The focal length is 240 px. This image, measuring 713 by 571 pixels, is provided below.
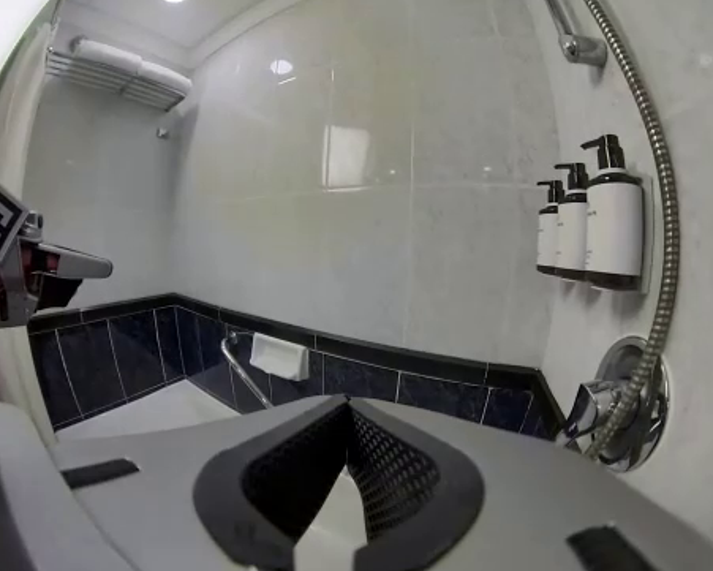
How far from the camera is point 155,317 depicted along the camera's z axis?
962 millimetres

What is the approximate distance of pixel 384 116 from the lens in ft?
1.715

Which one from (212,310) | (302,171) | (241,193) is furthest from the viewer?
(212,310)

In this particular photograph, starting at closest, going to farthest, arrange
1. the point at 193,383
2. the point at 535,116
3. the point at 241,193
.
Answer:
the point at 535,116, the point at 241,193, the point at 193,383

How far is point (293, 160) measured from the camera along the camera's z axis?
64.6cm

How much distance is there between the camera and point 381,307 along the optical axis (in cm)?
60.2

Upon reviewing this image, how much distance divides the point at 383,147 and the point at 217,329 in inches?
35.93

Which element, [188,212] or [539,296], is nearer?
[539,296]

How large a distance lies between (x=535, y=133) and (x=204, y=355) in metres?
1.415

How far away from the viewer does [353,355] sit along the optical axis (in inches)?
25.76

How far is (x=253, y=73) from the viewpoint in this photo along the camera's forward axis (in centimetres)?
66.9

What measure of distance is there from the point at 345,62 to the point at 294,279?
668 mm

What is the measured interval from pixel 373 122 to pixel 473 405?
0.766 m

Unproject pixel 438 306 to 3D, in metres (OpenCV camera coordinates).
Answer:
(0.192, 0.049, 0.544)

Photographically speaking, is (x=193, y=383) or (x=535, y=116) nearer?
(x=535, y=116)

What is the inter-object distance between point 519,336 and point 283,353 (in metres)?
0.665

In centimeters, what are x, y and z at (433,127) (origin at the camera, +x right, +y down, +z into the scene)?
(18.4, -37.0, 48.4)

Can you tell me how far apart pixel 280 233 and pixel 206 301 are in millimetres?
516

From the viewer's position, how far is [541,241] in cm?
35.8

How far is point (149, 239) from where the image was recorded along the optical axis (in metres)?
0.898

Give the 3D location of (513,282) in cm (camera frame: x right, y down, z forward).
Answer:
(34.2, -0.5, 47.0)

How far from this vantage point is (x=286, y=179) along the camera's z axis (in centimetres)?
66.4

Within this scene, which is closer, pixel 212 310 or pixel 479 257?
pixel 479 257
